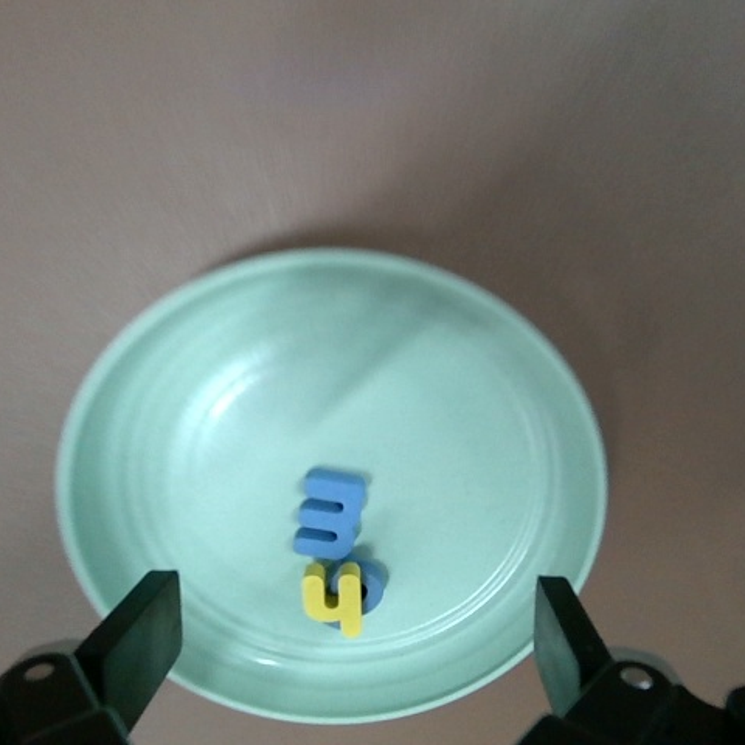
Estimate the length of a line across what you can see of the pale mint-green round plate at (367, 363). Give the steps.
True size ≈ 19.6 cm
Opposite edges: (56, 486), (604, 486)
Apparent size = 604 − 56 = 548 px
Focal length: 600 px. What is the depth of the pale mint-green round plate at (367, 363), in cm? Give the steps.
Depth = focal length × true size ÷ apparent size = 600 × 19.6 ÷ 548 = 21.5 cm
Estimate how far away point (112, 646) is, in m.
0.115
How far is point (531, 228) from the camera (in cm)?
21.3
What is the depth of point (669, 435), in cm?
24.4
